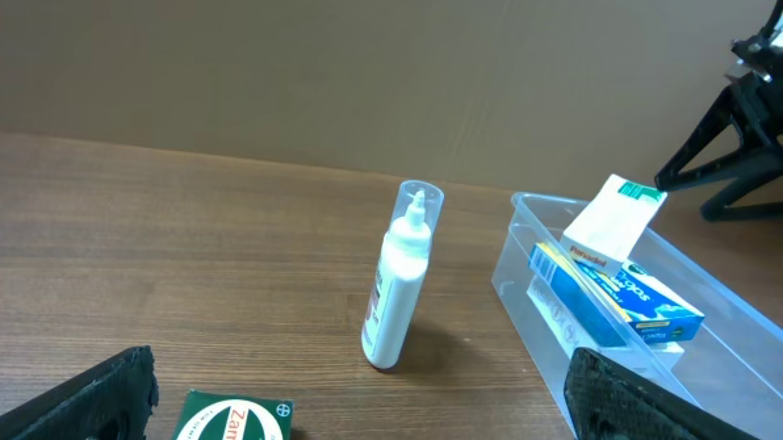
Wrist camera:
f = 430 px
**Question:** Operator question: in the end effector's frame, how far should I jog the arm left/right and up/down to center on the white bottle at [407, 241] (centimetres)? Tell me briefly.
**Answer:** Shift 2.9 cm right and 6.2 cm down.

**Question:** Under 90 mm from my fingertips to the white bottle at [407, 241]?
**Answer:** nope

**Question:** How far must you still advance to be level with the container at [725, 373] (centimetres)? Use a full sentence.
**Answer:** The gripper's remaining advance to be level with the container at [725, 373] is 15.4 cm.

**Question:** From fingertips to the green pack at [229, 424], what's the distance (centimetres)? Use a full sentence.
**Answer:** Measured at the fingertips, my distance to the green pack at [229, 424] is 16.9 cm.

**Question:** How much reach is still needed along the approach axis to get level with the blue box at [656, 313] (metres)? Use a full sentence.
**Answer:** Along the tool axis, the blue box at [656, 313] sits beyond the tool tip by 0.180 m.

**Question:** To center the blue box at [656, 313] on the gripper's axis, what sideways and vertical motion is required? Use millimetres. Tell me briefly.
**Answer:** Move 217 mm right and 129 mm down.

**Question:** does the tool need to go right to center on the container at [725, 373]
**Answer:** yep

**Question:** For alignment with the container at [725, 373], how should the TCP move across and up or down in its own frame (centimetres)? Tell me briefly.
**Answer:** You'd move 26.2 cm right and 16.3 cm down.

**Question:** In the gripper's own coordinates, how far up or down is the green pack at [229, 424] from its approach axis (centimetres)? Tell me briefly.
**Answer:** You'd move 12.8 cm down.

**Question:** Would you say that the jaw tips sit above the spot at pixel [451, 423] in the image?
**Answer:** Yep.

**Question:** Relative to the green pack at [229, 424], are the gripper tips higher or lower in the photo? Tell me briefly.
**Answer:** The gripper tips are higher in the photo.

